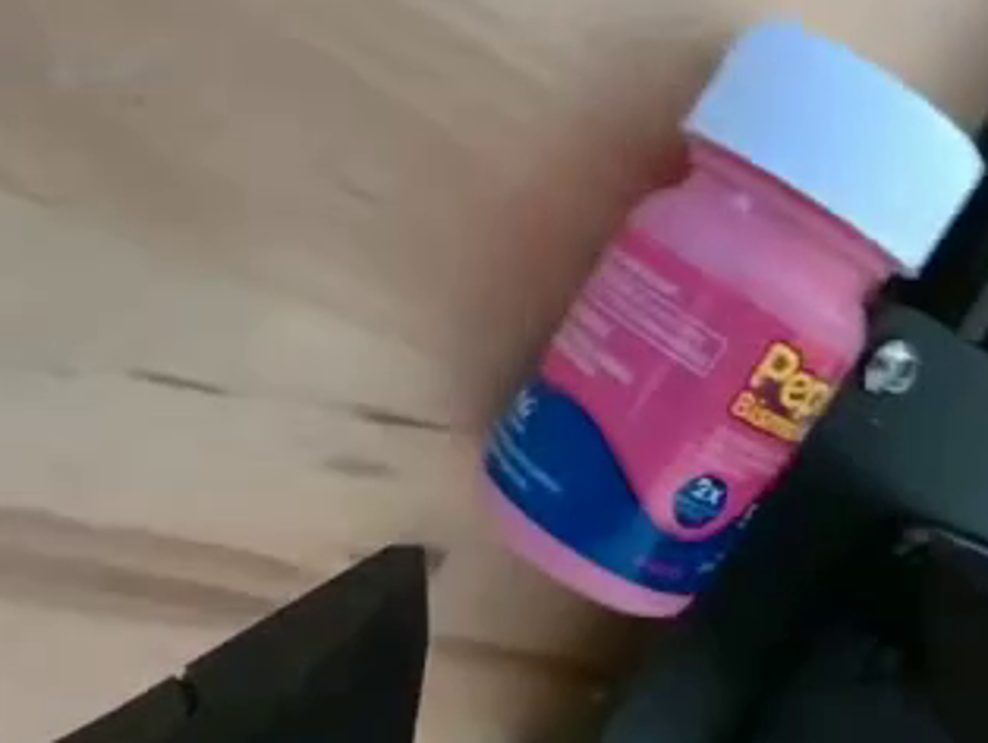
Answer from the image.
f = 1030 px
Query: Starting at the middle of the photo, does the path to the pink-labelled bottle @ (703, 354) head towards or away from the right border?
Result: towards
Query: Sweeping a ruler's edge top-to-bottom across the picture, which object does it meet first, the pink-labelled bottle @ (703, 354) or the white cap @ (807, 108)?
Result: the white cap
Query: If both were moved onto an empty tray, which would take up more of its surface, the pink-labelled bottle @ (703, 354) or the white cap @ (807, 108)?
Result: the pink-labelled bottle
Query: Holding which one near the lens would still let the robot see more of the scene, the pink-labelled bottle @ (703, 354) or the white cap @ (807, 108)?
Result: the white cap
Query: Someone facing the camera is told to glance toward the pink-labelled bottle @ (703, 354). With 12 o'clock straight ahead, should they glance nearer 3 o'clock or 9 o'clock?
Result: 9 o'clock
Query: Of the left or right border of the picture, which does the white cap @ (807, 108) sit away from?
Result: left
